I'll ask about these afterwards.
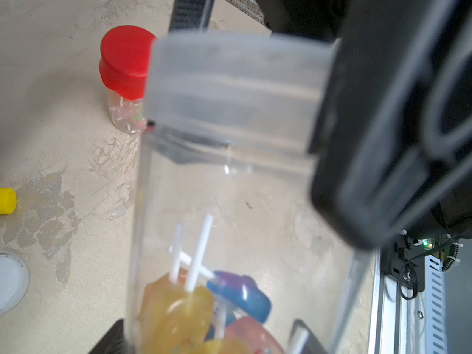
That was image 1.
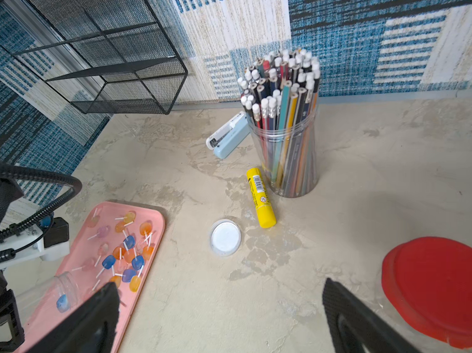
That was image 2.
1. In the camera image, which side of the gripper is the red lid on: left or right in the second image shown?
Right
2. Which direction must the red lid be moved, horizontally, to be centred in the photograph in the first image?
Right
